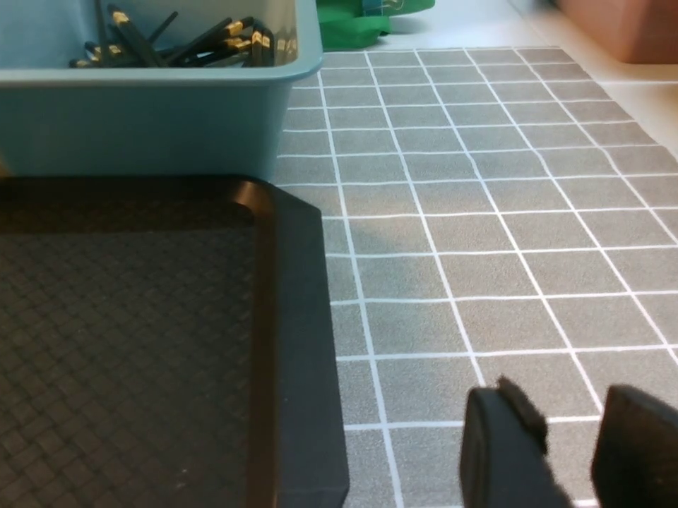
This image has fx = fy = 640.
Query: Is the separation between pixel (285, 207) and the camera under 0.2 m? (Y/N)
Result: N
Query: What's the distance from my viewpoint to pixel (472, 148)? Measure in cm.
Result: 50.3 cm
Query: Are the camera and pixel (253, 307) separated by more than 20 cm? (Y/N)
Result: Y
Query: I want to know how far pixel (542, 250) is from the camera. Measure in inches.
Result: 15.8 in
